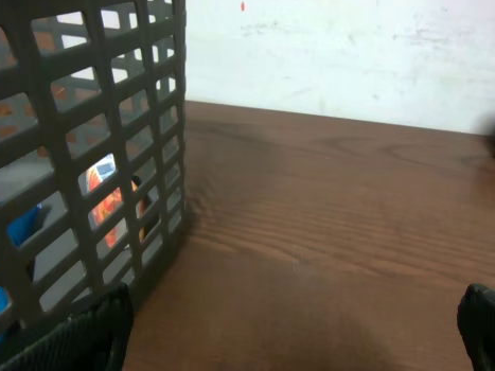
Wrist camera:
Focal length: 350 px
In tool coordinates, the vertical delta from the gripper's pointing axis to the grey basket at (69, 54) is 57 mm up.
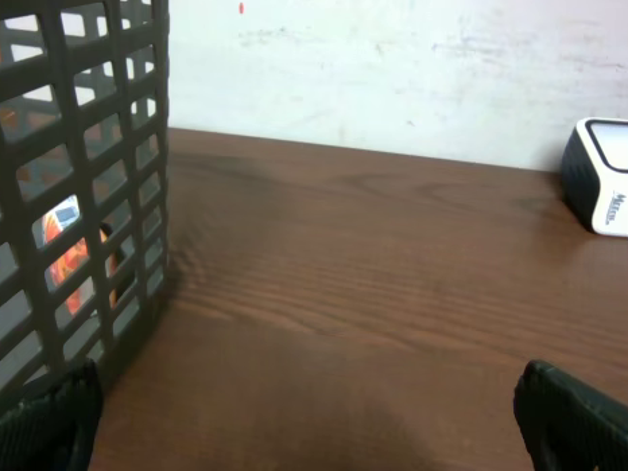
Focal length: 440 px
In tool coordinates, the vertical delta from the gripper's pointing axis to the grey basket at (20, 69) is 57 mm up.
